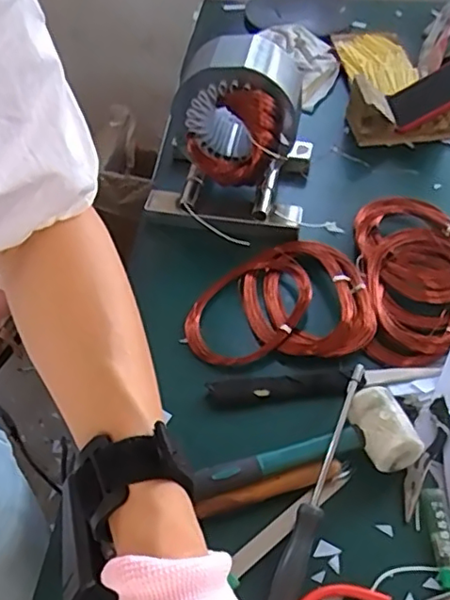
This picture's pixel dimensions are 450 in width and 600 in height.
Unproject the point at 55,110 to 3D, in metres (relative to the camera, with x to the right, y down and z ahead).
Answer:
(-0.078, -0.085, 0.270)

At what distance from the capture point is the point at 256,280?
0.697 meters

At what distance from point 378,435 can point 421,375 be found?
0.113m

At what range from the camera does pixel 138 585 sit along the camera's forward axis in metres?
0.214

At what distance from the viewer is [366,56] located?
0.985 metres

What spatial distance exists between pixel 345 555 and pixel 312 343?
0.722 ft

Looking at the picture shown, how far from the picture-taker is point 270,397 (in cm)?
58.7

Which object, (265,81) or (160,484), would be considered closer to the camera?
(160,484)

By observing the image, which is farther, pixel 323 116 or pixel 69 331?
pixel 323 116

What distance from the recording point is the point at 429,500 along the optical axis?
515mm

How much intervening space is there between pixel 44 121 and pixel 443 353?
48.8 centimetres

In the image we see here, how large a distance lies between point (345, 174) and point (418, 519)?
49.2 cm

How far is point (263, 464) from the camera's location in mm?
513

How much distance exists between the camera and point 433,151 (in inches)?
33.92

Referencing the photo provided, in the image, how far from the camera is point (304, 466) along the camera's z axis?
526 mm

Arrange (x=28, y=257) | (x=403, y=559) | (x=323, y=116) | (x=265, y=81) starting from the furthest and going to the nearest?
(x=323, y=116)
(x=265, y=81)
(x=403, y=559)
(x=28, y=257)

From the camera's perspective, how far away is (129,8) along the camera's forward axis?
1.556 meters

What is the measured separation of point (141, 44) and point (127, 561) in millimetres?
1591

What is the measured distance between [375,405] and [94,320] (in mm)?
337

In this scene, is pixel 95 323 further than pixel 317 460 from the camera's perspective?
No

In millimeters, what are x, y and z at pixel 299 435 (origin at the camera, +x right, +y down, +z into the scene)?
(69, 127, 542)

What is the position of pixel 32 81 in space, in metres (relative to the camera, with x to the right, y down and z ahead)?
(-0.081, -0.091, 0.250)

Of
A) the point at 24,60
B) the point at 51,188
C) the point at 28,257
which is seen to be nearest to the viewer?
the point at 24,60
